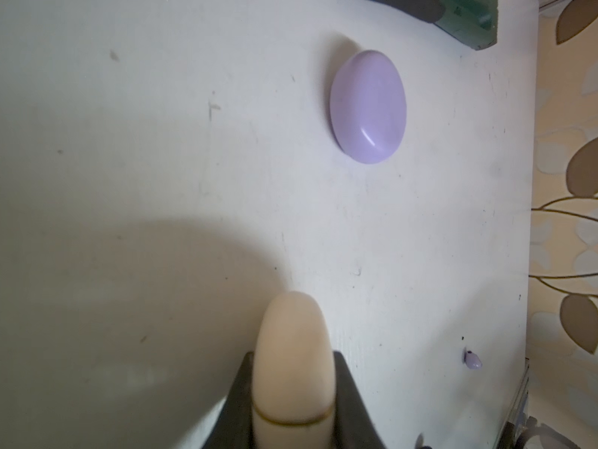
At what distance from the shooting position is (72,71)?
6.1cm

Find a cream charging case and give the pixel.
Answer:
(291, 341)

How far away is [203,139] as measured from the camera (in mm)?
82

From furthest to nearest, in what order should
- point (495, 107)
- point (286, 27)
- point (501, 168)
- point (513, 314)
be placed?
point (513, 314) → point (501, 168) → point (495, 107) → point (286, 27)

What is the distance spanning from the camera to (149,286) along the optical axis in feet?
0.246

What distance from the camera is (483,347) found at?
0.320 meters

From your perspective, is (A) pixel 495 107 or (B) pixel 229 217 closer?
(B) pixel 229 217

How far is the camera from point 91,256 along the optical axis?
0.065m

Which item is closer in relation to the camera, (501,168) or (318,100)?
(318,100)

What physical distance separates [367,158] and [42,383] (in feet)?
0.438

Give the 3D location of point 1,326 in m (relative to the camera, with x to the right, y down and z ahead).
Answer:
(-0.068, 0.022, 0.056)

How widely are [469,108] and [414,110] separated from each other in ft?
0.397

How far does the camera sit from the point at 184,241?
0.080 metres

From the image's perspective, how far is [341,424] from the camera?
63 millimetres

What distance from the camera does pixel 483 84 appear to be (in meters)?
0.281

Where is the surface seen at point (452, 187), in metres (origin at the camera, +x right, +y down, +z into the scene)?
(0.139, -0.032, 0.231)

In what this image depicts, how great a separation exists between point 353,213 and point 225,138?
7.7 centimetres

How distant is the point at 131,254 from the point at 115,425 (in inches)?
1.83
